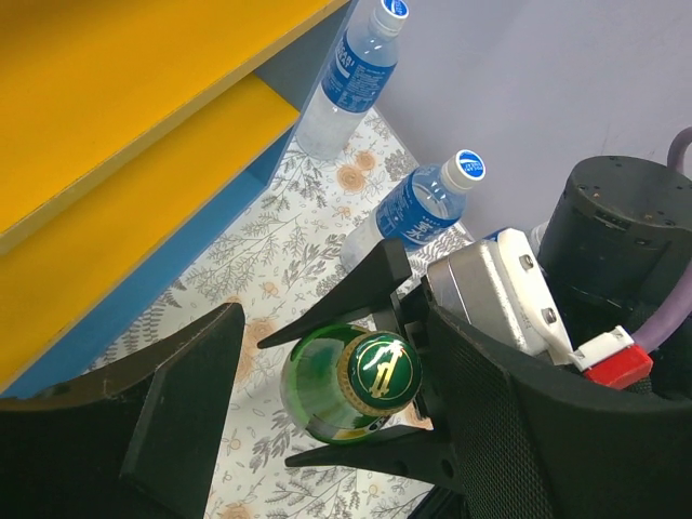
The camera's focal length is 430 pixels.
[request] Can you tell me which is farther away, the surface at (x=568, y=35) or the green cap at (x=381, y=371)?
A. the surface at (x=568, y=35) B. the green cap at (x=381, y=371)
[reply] A
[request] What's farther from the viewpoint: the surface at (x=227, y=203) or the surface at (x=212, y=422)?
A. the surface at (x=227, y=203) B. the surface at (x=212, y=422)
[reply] A
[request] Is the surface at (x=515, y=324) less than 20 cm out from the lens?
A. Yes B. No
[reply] A
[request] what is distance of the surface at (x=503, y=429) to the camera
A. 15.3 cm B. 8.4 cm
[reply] B
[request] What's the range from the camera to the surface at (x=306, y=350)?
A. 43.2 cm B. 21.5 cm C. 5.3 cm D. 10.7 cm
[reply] B
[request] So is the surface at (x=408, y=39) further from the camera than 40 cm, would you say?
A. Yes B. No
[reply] A
